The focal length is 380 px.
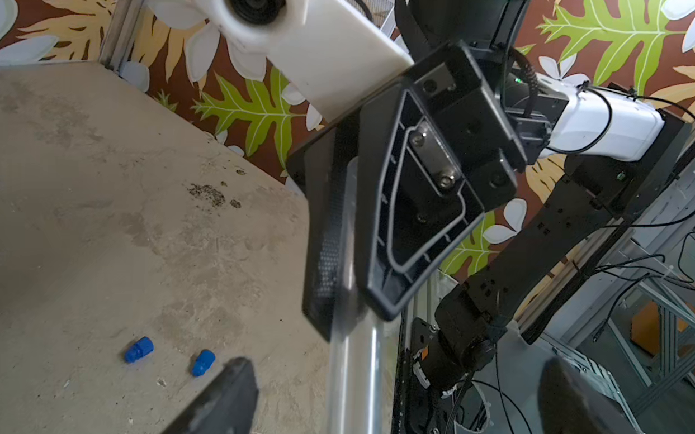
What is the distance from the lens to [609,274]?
73.4 centimetres

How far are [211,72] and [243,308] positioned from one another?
50.0 centimetres

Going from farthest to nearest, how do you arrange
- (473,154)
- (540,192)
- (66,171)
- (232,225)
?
(540,192) > (232,225) > (66,171) > (473,154)

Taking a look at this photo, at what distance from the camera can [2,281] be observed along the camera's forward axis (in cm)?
39.9

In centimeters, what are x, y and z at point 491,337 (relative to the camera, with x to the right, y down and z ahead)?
(19.1, 14.7, 49.3)

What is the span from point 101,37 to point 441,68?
0.847m

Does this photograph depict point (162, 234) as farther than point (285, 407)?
Yes

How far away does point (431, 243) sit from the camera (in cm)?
13.4

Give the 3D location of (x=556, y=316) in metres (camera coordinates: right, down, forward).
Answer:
(0.482, 0.214, 0.836)

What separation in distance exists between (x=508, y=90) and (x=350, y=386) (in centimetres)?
21.1

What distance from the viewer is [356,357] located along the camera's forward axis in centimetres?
9.9

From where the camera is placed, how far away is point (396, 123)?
0.431 feet

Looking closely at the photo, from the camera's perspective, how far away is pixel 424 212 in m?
0.155

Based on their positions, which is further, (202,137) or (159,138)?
(202,137)

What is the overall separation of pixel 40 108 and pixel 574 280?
0.953 m

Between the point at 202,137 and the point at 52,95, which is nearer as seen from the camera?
the point at 52,95

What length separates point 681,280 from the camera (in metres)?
0.678

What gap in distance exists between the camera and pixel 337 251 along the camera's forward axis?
13.0 cm

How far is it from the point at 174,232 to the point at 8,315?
18.6cm

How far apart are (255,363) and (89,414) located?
0.150 m

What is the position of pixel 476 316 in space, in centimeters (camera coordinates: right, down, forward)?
(17.3, 12.2, 49.8)

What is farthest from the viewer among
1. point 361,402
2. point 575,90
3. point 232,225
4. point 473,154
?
point 232,225

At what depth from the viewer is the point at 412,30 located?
0.694 ft
